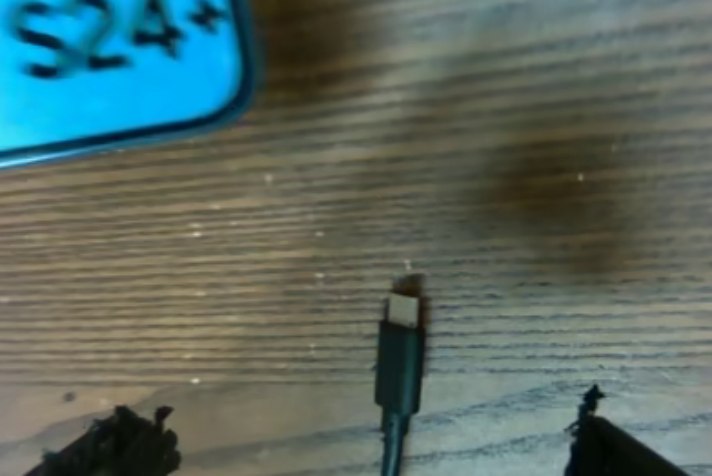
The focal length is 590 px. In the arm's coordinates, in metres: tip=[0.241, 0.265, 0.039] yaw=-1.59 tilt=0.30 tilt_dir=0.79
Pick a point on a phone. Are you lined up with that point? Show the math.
Phone: pixel (22, 31)
Spot straight below the gripper: (413, 338)
Gap right in the picture ≈ -0.037 m
Gap up in the picture ≈ 0.062 m
Picture right, in the arm's axes = (cos(yaw), sin(yaw)) = (cos(-1.59), sin(-1.59)) = (-0.019, -1.000)
Picture up, in the arm's axes = (-sin(yaw), cos(yaw)) = (1.000, -0.019)
Move = gap right * picture right + gap up * picture up = -0.037 * (-0.019, -1.000) + 0.062 * (1.000, -0.019) = (0.063, 0.036) m
Goal = tip + move = (0.241, 0.265) + (0.063, 0.036) = (0.304, 0.301) m
Distance to move = sqrt(0.063^2 + 0.036^2) = 0.073 m
Lined up (within 0.02 m)? 0.073 >= 0.02, so no
